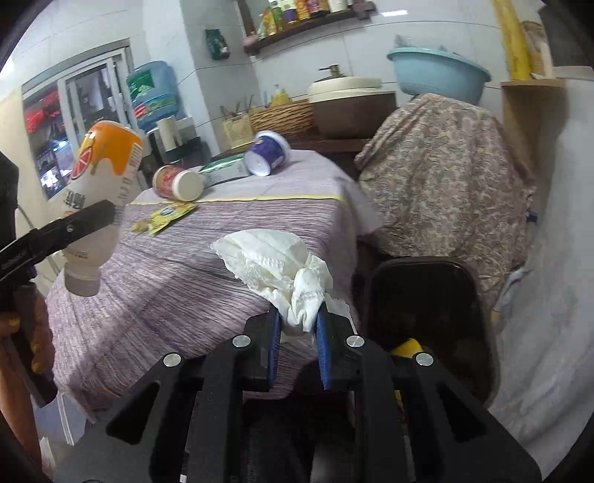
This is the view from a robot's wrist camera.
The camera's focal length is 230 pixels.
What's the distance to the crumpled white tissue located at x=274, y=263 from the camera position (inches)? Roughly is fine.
~5 inches
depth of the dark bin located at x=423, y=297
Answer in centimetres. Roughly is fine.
~41 centimetres
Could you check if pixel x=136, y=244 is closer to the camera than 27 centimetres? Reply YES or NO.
NO
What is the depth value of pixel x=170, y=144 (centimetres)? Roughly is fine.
~91 centimetres
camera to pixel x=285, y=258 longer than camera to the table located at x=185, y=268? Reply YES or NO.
NO
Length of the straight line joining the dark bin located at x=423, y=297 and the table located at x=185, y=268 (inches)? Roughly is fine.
~17 inches
